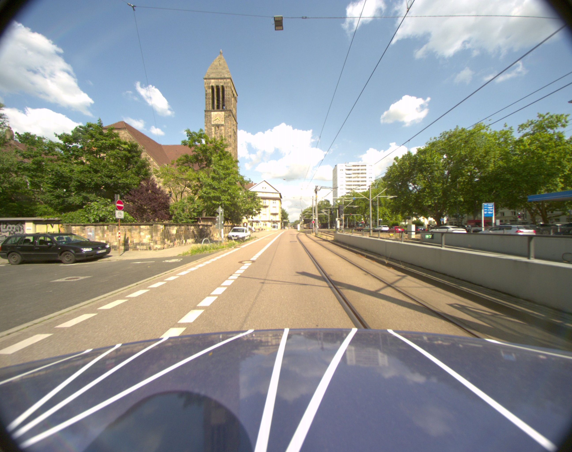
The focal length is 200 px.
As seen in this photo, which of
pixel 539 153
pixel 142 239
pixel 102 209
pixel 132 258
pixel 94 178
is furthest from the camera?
pixel 539 153

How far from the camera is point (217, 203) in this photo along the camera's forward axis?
15.6 metres

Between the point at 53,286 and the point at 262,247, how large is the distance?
11.4m

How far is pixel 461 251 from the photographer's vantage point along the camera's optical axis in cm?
1315

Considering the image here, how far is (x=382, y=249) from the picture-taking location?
8.82m

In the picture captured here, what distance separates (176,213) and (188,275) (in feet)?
49.5

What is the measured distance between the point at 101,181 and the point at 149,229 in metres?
8.30

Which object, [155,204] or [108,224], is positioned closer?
[108,224]

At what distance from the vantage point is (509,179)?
34566 mm

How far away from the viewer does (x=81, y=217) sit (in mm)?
13932

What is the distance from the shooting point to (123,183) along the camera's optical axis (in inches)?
690

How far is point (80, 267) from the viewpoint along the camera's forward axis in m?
9.54

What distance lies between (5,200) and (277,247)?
29.5 m

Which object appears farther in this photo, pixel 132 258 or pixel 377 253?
pixel 132 258

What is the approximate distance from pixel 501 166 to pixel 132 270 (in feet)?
180

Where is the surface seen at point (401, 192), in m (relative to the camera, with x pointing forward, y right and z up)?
(43.51, 24.77, 7.70)

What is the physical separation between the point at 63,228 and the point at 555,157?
6933 cm

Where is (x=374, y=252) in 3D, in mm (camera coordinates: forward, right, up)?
(9742, 4216, -1185)

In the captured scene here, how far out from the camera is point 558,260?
8969 millimetres

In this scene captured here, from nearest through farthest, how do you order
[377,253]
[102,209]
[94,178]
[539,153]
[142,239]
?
1. [377,253]
2. [142,239]
3. [102,209]
4. [94,178]
5. [539,153]

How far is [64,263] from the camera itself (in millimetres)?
9500

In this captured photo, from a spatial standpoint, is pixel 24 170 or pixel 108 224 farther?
pixel 24 170

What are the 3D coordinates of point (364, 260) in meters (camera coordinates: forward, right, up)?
(9.34, 3.62, -1.49)
